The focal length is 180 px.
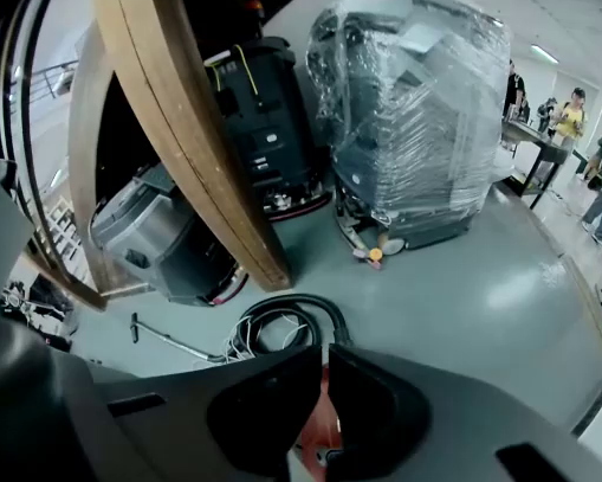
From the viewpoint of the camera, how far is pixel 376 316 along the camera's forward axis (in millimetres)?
741

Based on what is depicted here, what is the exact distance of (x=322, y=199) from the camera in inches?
51.40

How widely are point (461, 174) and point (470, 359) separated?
0.81 metres

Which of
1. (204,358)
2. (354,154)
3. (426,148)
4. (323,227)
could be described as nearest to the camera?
(426,148)

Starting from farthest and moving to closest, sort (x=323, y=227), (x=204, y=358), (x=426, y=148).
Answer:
(x=323, y=227) → (x=204, y=358) → (x=426, y=148)

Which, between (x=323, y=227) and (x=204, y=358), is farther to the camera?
(x=323, y=227)

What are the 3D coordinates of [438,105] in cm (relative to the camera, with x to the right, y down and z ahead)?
(39.8, -42.8, 38.5)

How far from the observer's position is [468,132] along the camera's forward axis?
424mm

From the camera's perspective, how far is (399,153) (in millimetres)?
523

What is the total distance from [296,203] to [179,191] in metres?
0.77

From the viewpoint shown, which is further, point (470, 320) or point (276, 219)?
point (276, 219)

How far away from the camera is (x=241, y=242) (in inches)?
26.74

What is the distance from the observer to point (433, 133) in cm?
45.1

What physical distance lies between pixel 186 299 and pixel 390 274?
3.876ft

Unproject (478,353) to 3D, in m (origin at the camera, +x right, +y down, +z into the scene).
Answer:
(0.778, 0.494, 0.473)

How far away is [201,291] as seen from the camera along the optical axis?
2.932 ft

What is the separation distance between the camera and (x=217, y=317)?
3.185 ft

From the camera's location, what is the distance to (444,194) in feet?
2.04

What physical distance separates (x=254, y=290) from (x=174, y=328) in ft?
2.07

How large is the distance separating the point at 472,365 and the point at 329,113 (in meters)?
1.27

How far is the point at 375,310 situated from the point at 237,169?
809 millimetres

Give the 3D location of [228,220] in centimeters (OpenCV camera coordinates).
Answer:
(-24.5, -7.0, 59.9)

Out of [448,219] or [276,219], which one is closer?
[448,219]
